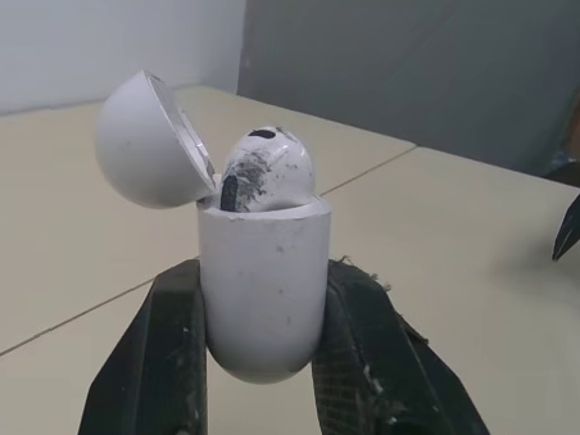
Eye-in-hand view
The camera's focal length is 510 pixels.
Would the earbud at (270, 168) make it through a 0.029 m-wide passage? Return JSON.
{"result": true}
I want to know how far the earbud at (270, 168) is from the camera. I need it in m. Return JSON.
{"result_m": 0.072}
